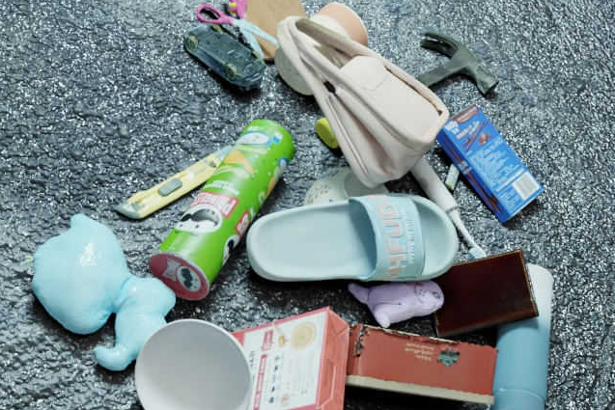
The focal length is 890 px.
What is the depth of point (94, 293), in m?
0.869
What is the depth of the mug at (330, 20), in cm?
118.8
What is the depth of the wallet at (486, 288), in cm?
105.7
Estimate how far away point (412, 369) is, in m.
0.916
